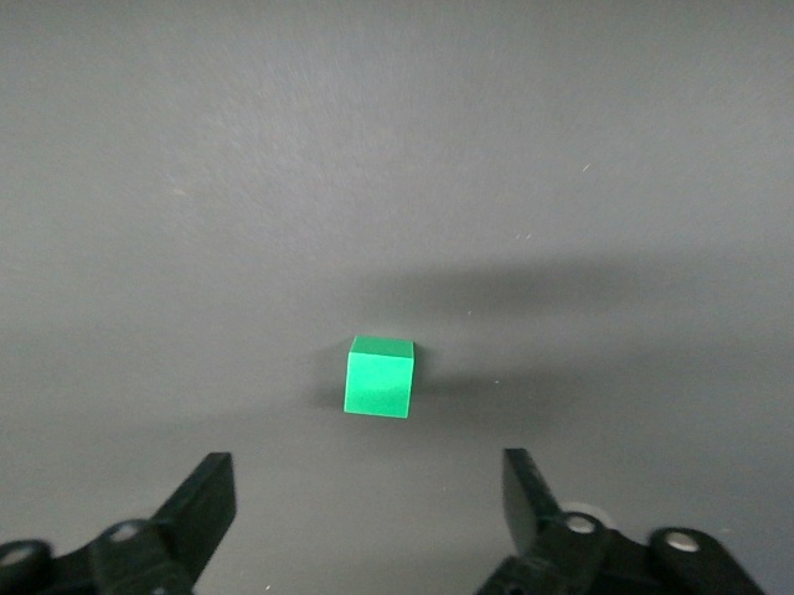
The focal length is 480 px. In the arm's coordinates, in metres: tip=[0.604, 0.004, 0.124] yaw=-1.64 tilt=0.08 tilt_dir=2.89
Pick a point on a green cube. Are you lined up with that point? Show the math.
Green cube: at (379, 362)
Where the gripper would land: (384, 389)
Gap right in the picture ≈ -0.003 m
Gap up in the picture ≈ 0.014 m
Picture right, in the arm's axes = (cos(yaw), sin(yaw)) = (cos(-1.64), sin(-1.64)) = (-0.069, -0.998)
Picture up, in the arm's axes = (-sin(yaw), cos(yaw)) = (0.998, -0.069)
Move = gap right · picture right + gap up · picture up = -0.003 · (-0.069, -0.998) + 0.014 · (0.998, -0.069) = (0.014, 0.002) m
New position = tip + move = (0.604, 0.004) + (0.014, 0.002) = (0.618, 0.006) m
Distance to move = √(0.014² + 0.002²) = 0.014 m
Lined up (within 0.02 m)? 0.014 < 0.02, so yes
